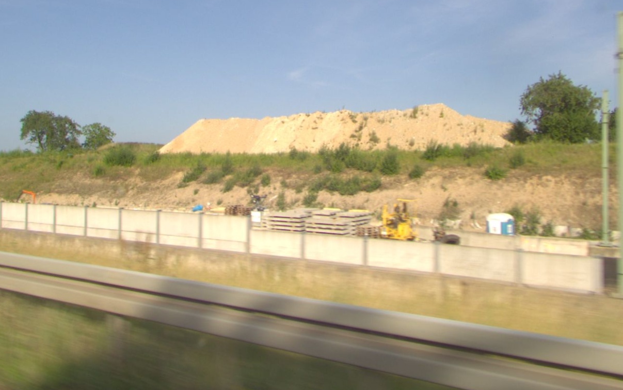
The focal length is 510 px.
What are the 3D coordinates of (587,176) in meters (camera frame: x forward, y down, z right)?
(41.36, -1.46, 21.53)

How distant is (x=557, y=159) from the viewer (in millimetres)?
44658

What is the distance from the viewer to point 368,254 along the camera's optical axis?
1815 cm

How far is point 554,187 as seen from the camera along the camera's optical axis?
41574mm

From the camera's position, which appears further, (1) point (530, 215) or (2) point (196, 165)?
(2) point (196, 165)

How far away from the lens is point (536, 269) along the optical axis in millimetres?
15475

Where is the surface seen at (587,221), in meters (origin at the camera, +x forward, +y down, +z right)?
(36.71, 1.72, 19.04)

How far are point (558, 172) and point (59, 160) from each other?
59.8 meters

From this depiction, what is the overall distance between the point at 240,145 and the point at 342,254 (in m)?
58.1

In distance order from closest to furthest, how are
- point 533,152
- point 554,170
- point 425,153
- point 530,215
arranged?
point 530,215, point 554,170, point 533,152, point 425,153

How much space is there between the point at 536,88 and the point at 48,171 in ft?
213

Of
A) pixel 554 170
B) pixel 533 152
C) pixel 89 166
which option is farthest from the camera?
pixel 89 166

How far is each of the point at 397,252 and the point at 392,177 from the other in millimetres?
31906

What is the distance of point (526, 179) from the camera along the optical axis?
4315 centimetres

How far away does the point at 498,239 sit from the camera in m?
28.9

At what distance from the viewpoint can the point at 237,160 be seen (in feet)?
201

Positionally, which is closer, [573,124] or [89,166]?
[573,124]

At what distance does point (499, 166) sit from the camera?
151ft

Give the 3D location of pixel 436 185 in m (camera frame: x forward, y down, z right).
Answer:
(46.02, -0.90, 11.02)

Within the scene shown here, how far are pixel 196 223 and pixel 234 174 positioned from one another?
1396 inches

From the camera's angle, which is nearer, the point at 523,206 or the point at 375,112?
the point at 523,206

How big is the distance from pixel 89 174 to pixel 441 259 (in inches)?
2311

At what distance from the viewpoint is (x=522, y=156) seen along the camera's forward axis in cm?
4506
